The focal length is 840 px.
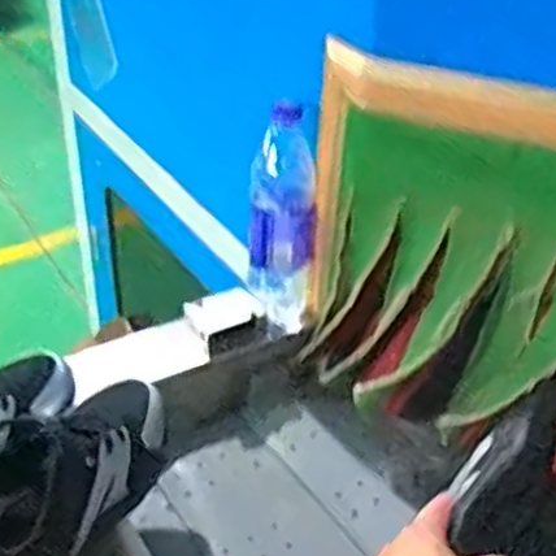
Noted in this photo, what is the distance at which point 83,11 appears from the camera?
1.355 m

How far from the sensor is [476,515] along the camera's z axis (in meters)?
0.620

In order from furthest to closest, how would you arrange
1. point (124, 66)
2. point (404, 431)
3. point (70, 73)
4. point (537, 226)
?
point (124, 66) → point (70, 73) → point (404, 431) → point (537, 226)

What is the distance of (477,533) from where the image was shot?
61.6cm

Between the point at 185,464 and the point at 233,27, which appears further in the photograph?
the point at 233,27

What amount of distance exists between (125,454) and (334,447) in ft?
0.832

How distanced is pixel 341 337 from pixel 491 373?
0.152 metres

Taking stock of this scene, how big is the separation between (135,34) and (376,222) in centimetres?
98.6

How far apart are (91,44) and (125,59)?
0.233 meters

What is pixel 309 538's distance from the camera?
735mm

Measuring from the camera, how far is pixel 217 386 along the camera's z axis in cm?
86.0

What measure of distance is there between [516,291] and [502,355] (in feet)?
0.201

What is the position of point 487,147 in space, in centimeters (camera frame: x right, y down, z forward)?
(17.9, -11.0, 74.9)

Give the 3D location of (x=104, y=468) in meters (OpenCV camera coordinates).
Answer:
(-0.132, 0.144, 0.618)

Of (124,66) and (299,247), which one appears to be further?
(124,66)

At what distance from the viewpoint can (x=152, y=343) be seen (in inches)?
34.11

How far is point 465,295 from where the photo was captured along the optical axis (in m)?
0.772

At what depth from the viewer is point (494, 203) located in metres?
0.757

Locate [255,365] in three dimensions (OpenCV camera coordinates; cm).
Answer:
(-2.4, 9.3, 87.8)

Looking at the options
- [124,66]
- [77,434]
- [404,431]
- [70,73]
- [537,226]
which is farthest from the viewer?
[124,66]

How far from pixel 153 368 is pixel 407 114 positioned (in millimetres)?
342

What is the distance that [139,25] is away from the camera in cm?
162.6

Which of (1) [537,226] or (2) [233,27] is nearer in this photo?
(1) [537,226]
